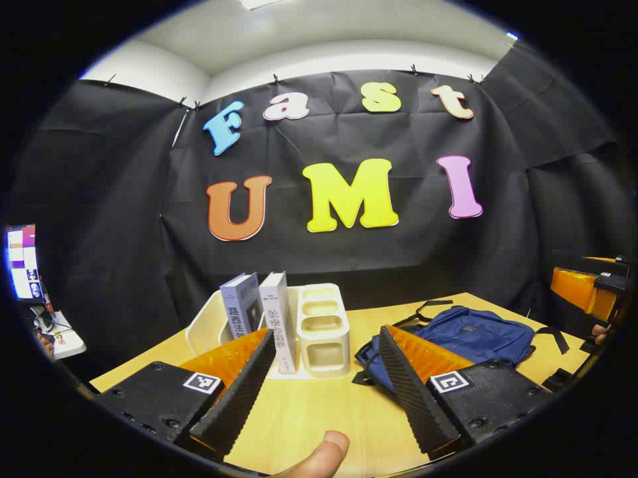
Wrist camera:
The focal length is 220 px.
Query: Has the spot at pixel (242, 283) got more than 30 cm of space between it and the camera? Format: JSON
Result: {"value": true}
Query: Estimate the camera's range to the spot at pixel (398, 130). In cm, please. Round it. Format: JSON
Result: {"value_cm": 73}
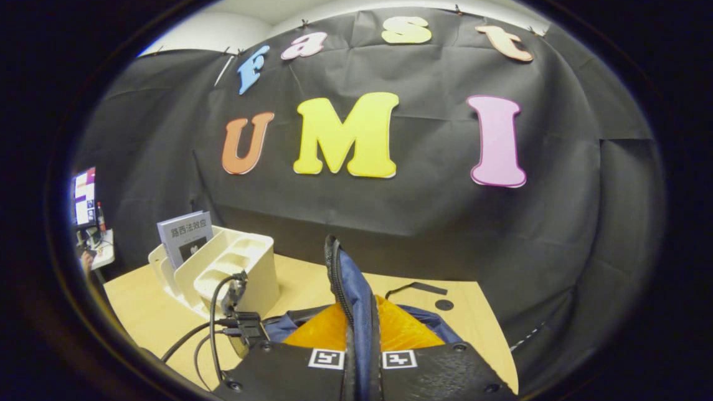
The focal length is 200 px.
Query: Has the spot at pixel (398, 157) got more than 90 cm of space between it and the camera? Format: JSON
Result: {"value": false}
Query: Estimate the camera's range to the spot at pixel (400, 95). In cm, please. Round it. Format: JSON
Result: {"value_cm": 52}
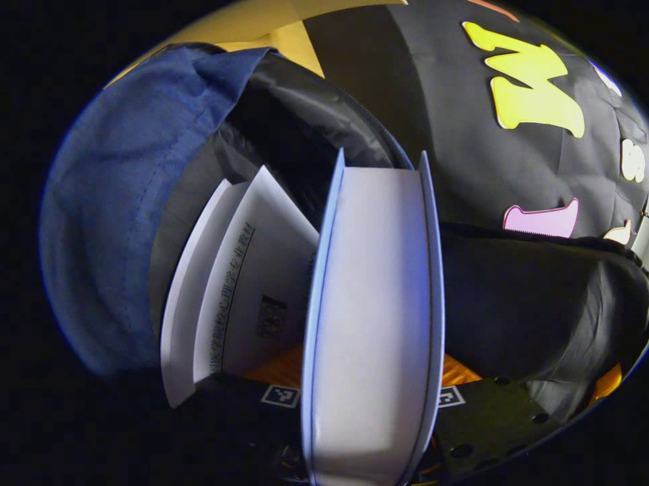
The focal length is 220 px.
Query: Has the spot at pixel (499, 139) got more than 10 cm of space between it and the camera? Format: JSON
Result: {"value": true}
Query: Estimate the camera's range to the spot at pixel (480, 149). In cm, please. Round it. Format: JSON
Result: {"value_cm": 31}
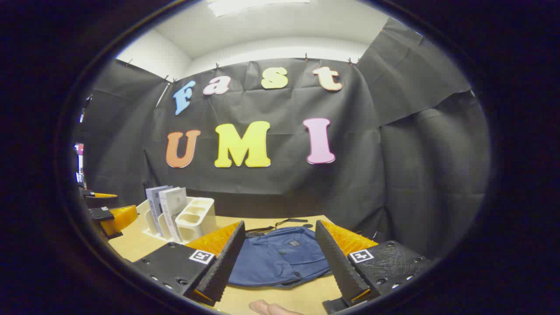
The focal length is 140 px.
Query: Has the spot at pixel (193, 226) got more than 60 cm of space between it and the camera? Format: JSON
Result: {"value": false}
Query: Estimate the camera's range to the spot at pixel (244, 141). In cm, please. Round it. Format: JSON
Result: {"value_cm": 82}
